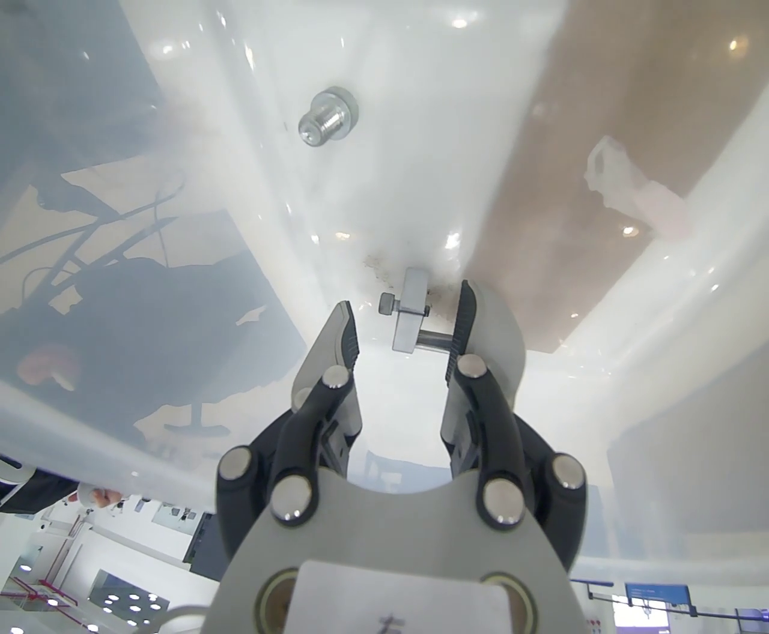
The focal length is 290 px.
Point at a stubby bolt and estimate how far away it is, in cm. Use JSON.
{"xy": [328, 119], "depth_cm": 7.8}
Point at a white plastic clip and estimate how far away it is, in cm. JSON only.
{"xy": [630, 191], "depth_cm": 9.1}
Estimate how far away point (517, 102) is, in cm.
7.8
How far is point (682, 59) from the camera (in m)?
0.064
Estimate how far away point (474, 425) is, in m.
0.076
